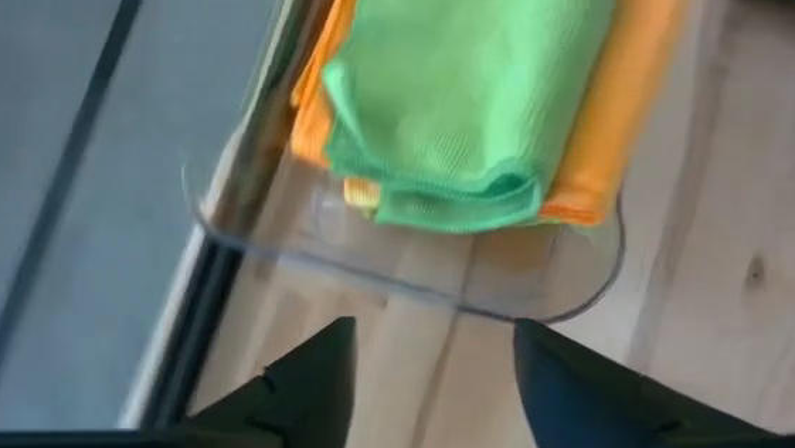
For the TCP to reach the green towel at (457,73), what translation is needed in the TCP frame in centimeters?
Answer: Right 1.9 cm, up 6.3 cm, forward 13.3 cm
